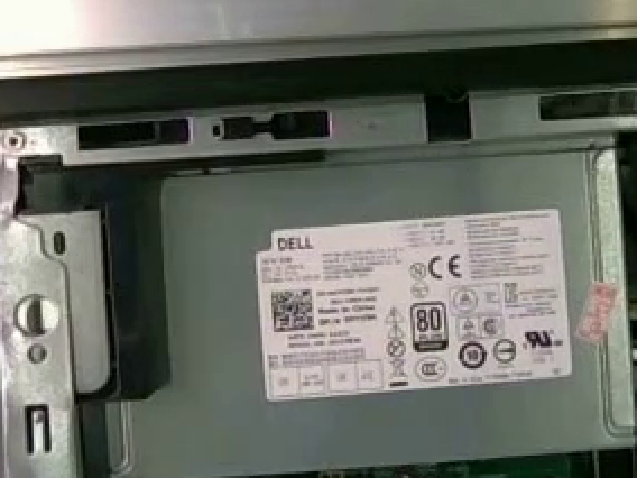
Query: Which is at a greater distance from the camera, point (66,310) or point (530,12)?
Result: point (530,12)
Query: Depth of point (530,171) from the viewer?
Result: about 22.4 cm
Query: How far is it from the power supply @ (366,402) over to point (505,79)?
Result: about 8.7 cm
